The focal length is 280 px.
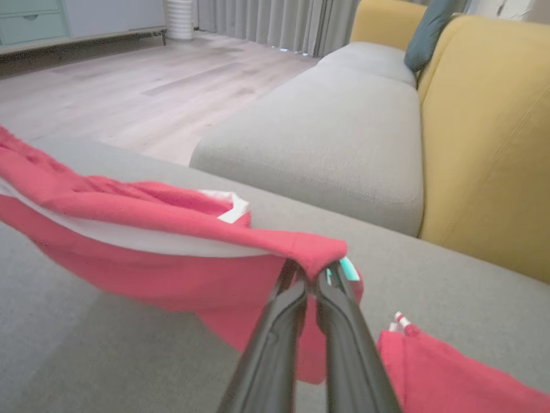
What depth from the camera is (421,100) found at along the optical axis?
1.298 meters

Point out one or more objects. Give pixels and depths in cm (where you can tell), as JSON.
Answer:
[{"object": "red hem", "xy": [314, 252]}, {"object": "yellow backrest", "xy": [537, 143], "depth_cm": 36.2}]

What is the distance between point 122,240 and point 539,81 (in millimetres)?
533

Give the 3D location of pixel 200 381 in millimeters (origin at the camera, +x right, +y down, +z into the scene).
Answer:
(-63, 148, 236)

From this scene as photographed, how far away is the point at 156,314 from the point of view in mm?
282

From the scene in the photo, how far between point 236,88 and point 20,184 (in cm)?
214.5

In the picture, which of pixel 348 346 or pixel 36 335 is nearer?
pixel 348 346

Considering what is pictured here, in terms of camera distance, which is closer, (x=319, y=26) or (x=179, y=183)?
(x=179, y=183)

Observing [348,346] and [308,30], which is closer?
[348,346]

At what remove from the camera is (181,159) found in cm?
126.7

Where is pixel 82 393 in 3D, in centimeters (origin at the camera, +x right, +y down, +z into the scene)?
(-15.6, 15.1, 22.8)

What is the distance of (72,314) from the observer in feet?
0.921

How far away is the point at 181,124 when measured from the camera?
155.4cm

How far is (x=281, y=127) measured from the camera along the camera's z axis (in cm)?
72.4

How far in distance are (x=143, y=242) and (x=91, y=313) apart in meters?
0.201

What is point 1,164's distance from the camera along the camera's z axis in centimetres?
17.7

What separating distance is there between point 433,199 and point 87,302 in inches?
24.21

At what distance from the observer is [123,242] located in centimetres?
14.4
